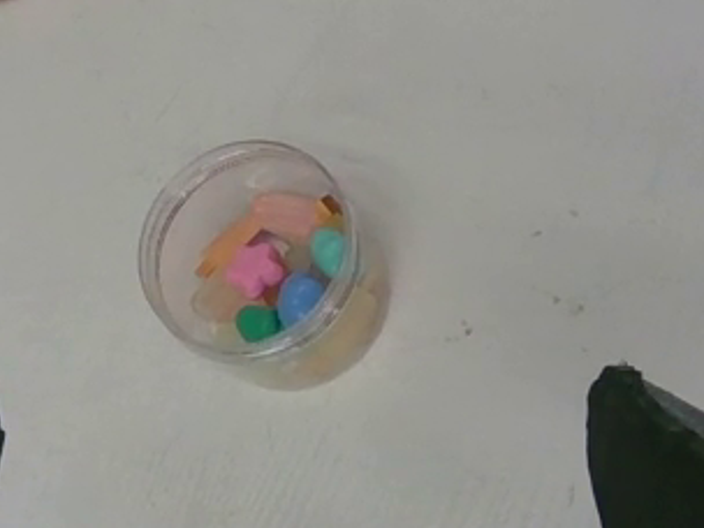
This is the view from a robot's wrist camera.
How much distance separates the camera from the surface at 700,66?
40.8 centimetres.
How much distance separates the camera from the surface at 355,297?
36.7 centimetres.
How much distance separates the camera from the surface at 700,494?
10.8 centimetres.
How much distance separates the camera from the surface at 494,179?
41.1 centimetres.
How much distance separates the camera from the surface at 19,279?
44.8 centimetres.
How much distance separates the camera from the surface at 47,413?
42.0 centimetres.
